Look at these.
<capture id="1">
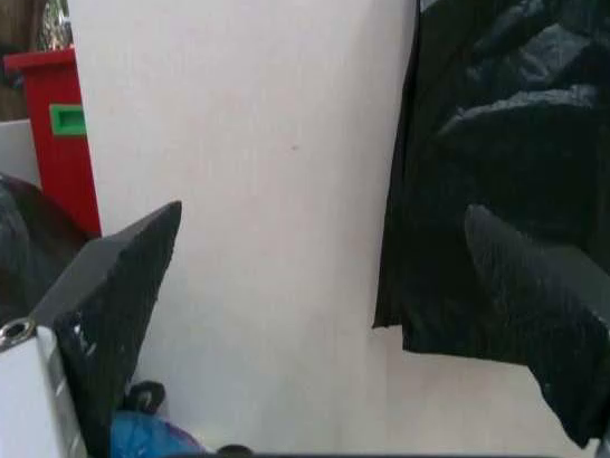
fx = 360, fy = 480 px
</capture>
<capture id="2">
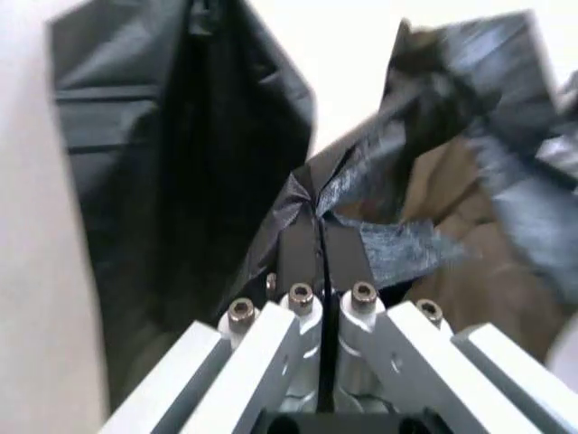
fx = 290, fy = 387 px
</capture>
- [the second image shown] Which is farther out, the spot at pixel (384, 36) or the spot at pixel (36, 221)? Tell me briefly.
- I'd go with the spot at pixel (384, 36).
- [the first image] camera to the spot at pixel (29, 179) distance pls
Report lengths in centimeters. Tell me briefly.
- Depth: 65.4 cm.
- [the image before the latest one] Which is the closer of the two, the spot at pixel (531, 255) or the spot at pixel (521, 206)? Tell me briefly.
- Should be the spot at pixel (531, 255).
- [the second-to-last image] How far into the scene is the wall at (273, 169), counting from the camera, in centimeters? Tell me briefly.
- Roughly 49.1 cm.
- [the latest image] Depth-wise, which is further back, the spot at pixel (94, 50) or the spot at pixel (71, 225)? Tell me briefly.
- That's the spot at pixel (71, 225).
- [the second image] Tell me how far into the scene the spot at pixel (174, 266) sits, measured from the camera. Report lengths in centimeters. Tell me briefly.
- Roughly 36.4 cm from the viewpoint.
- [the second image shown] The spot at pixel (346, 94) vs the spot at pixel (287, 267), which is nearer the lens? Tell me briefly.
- The nearer one is the spot at pixel (287, 267).
